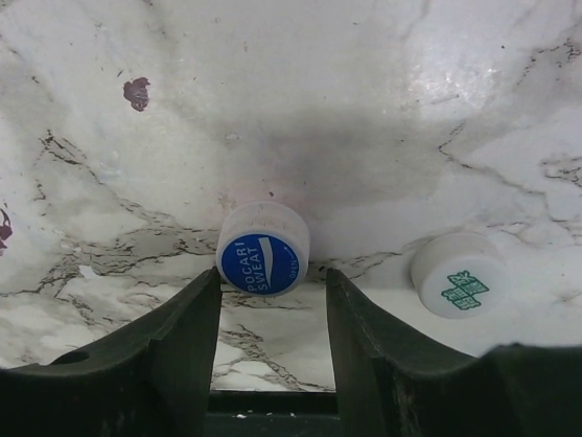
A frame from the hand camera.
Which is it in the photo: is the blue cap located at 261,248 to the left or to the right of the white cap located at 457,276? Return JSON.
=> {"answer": "left"}
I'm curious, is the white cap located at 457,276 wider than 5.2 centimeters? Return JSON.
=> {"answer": false}
